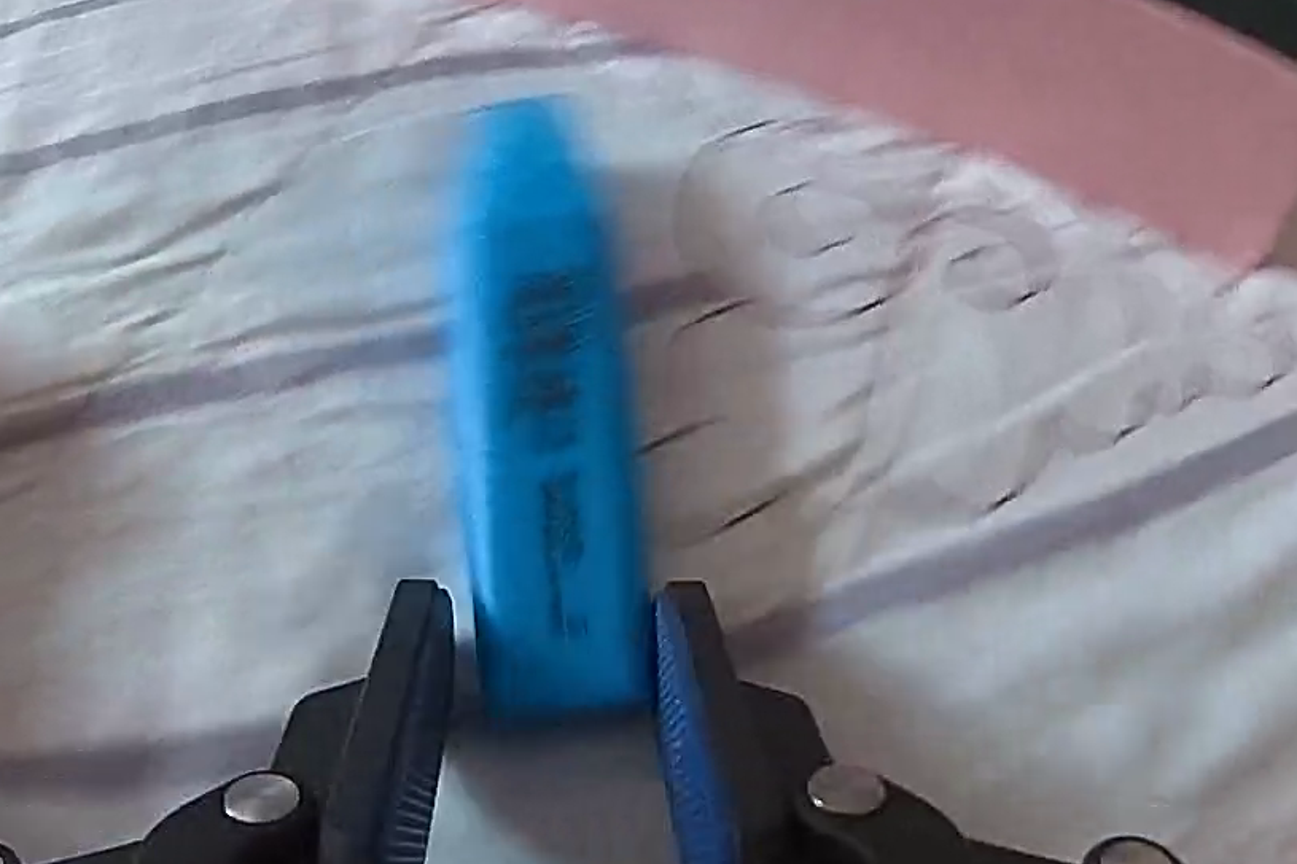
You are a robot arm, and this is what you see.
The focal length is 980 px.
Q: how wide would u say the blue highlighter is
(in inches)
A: about 0.9in
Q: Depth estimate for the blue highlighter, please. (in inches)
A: about 5.1in
